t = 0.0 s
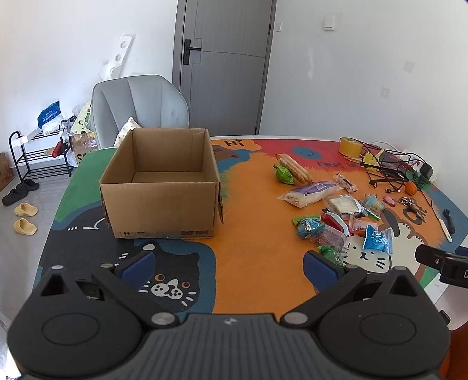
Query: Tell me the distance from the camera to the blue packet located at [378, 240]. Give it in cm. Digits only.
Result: 32
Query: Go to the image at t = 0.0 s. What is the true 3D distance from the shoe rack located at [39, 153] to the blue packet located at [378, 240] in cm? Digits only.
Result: 246
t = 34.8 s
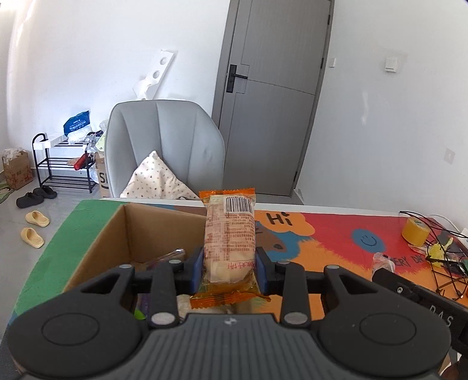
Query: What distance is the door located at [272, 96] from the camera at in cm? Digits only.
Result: 172
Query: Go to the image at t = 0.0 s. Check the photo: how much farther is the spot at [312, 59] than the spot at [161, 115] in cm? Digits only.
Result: 33
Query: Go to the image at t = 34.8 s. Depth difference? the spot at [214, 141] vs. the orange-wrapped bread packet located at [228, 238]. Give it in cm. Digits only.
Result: 71
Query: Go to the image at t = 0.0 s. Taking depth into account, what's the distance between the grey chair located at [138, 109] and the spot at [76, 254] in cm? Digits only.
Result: 82
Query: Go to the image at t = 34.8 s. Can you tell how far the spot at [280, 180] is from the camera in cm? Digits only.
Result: 209
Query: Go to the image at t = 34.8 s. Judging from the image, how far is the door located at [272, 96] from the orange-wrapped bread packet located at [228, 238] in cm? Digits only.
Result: 179
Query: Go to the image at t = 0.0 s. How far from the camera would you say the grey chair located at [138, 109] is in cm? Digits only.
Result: 91
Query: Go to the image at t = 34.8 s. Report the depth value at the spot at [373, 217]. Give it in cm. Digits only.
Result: 54
